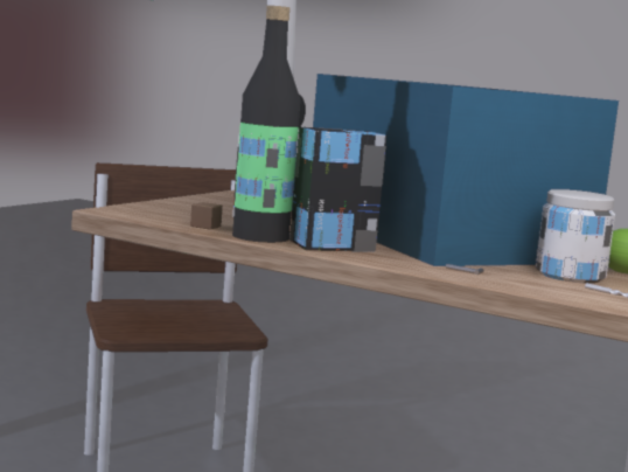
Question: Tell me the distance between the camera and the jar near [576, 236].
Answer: Looks like 1.1 meters.

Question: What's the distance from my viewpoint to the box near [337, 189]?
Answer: Estimated at 1.2 meters.

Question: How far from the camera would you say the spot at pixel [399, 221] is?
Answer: The spot at pixel [399, 221] sits about 1.3 meters away.

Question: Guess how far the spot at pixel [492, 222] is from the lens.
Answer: Roughly 1.2 meters.

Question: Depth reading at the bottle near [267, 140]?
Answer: Approximately 1.2 meters.

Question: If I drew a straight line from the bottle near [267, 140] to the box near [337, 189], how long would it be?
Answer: I'd say 0.1 meters.

